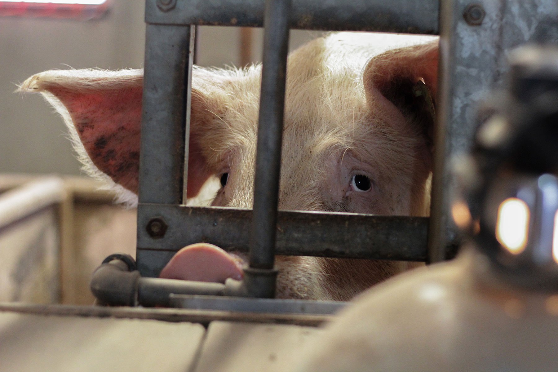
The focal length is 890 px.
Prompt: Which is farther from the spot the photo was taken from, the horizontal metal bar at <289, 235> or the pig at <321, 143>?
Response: The pig is further.

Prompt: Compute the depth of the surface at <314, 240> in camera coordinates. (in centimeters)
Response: Looks like 90.2cm.

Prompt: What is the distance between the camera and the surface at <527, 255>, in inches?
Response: That's 22.1in.

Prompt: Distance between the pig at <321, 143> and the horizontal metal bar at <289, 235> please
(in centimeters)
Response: Straight line: 34.4cm.

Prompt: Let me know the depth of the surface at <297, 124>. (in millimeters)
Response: Close to 1272mm.

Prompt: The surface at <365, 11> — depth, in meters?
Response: The camera is 0.883m from the surface at <365, 11>.

